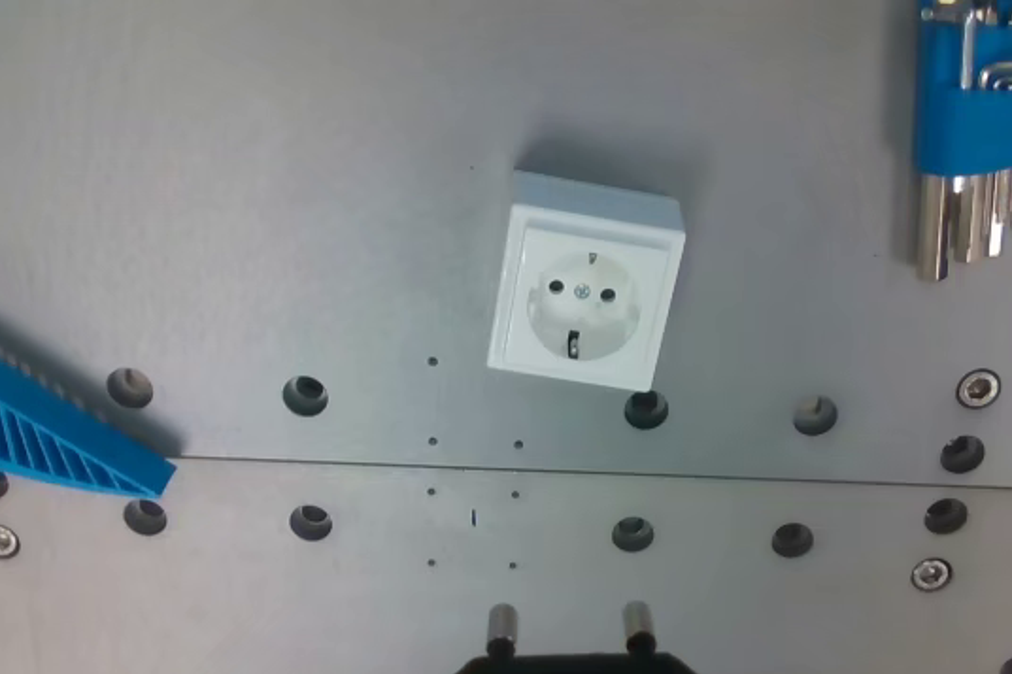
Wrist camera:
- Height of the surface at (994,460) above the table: 0.0cm
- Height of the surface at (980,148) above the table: 2.5cm
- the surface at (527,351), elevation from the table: 5.1cm
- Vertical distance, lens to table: 43.1cm
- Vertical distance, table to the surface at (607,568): 0.0cm
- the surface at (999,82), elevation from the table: 2.5cm
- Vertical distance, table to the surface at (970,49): 2.4cm
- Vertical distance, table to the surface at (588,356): 4.9cm
